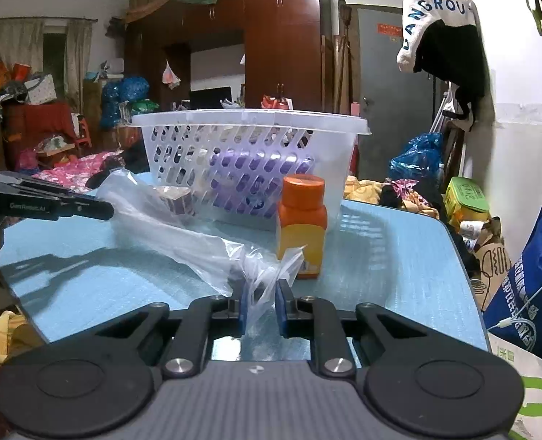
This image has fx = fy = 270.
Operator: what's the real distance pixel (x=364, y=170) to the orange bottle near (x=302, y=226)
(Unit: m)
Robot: around 2.586 m
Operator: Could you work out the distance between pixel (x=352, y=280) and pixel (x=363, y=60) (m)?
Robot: around 2.642 m
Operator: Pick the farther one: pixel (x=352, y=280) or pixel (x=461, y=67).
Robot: pixel (x=461, y=67)
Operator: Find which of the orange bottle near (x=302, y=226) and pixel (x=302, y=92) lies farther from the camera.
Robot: pixel (x=302, y=92)
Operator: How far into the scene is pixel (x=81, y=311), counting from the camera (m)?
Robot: around 0.165 m
